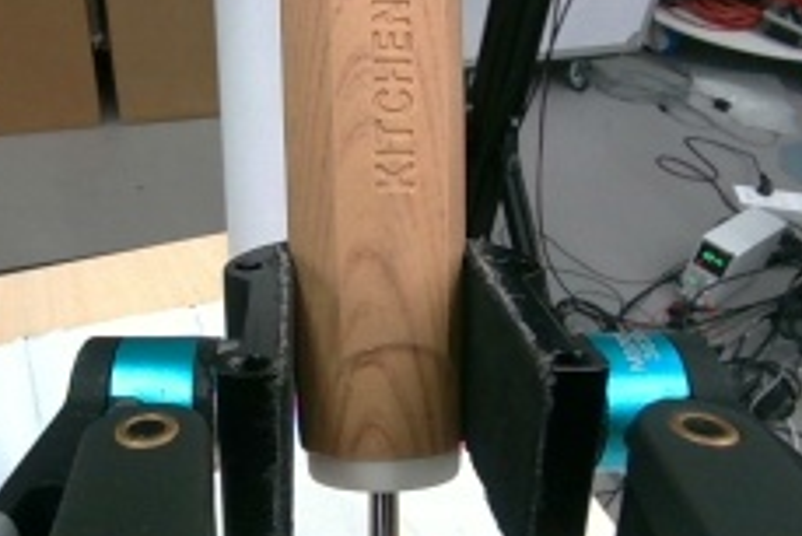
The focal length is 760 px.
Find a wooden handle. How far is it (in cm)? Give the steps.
Location: (372, 26)
Edge pixels: (289, 176), (461, 172)
Size in pixels = √((461 − 289)² + (176 − 172)²) = 172 px
Actual size ≈ 2.3 cm
Depth = focal length × actual size / size in pixels = 760 × 2.3 / 172 = 10.2 cm
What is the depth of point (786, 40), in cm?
238.7
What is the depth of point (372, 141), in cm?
9.6
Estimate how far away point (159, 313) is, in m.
0.59
